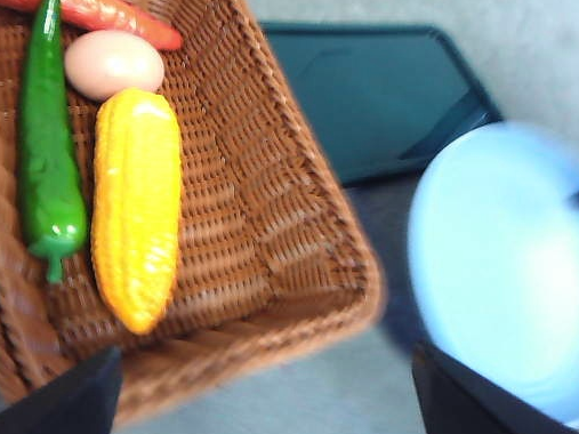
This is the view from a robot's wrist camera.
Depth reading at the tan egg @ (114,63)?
309 mm
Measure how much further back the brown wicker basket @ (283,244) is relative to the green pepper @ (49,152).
54 mm
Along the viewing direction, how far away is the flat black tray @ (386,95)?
491 mm
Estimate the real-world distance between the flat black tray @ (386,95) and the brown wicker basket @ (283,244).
231 mm
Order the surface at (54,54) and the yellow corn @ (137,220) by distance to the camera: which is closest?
the yellow corn @ (137,220)
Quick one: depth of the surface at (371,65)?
504 mm
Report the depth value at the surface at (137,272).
248 mm
